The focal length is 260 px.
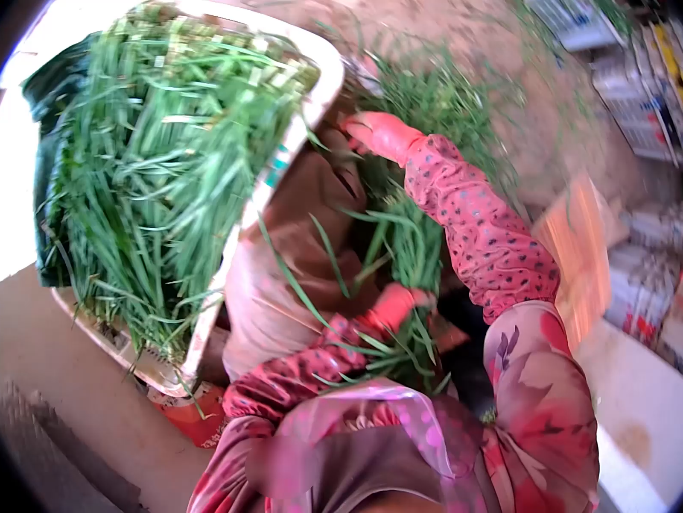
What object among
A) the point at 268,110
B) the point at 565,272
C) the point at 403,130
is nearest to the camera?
the point at 268,110

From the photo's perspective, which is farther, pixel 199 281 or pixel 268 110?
pixel 199 281

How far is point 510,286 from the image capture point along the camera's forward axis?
0.243 meters

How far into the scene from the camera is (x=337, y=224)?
0.469 meters

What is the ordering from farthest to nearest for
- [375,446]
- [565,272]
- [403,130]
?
[565,272], [403,130], [375,446]

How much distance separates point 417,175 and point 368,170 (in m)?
0.350

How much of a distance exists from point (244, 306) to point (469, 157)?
723 mm

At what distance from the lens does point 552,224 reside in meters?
0.451

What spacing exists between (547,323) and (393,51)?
762 mm

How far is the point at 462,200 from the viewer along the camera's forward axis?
28.9 cm

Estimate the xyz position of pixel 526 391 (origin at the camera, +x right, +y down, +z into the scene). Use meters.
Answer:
(0.162, 0.120, 0.166)

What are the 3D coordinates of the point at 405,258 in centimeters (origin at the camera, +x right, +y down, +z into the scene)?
(11.0, 0.4, 44.1)

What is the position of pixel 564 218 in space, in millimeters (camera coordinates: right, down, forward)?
(522, -91, 446)

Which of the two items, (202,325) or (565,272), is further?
(565,272)

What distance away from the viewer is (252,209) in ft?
1.049

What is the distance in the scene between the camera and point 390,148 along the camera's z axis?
328 mm

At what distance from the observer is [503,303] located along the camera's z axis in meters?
0.249

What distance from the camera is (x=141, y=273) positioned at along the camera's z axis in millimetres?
334

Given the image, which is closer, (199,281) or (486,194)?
(486,194)

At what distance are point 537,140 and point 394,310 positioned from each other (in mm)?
855

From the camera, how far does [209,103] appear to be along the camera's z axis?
26.6 centimetres

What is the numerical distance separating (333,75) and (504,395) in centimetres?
41.7

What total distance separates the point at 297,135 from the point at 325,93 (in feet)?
0.223
